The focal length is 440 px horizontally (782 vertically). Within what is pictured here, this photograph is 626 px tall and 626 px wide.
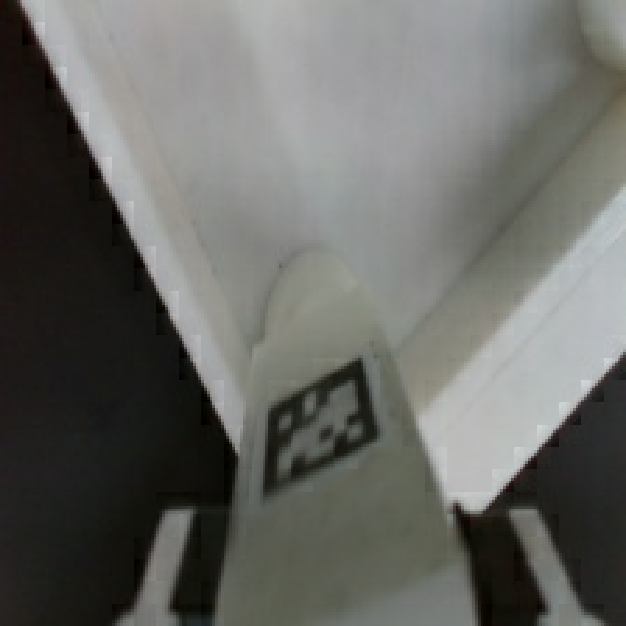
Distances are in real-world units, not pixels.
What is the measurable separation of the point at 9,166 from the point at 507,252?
0.480 ft

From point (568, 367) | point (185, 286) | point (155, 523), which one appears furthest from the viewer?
point (155, 523)

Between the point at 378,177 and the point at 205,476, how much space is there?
0.260ft

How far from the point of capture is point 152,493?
0.146 metres

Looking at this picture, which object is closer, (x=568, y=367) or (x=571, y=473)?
(x=568, y=367)

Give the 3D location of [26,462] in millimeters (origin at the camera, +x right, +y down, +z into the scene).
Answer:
(-91, 27, 139)

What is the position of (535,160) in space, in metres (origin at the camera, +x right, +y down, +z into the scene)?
(0.070, -0.027, 0.143)

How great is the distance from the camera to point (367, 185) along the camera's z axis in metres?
0.137

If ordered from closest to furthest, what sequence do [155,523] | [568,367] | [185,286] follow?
[185,286] → [568,367] → [155,523]

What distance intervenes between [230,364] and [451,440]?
6.4 centimetres

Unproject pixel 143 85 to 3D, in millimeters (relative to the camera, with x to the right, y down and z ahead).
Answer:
(-48, -35, 123)

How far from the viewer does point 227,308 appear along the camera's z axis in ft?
0.444

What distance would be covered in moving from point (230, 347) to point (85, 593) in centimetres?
7.8

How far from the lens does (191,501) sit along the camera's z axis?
149mm

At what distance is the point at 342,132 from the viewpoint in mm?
133

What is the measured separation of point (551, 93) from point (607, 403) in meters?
0.071

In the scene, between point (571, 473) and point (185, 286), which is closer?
point (185, 286)

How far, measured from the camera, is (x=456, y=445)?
0.418 feet

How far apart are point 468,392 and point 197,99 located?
90mm

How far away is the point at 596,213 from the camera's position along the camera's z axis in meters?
0.122

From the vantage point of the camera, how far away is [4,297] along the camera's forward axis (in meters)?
0.129

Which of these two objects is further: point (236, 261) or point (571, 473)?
point (571, 473)

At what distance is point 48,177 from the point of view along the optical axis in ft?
0.410
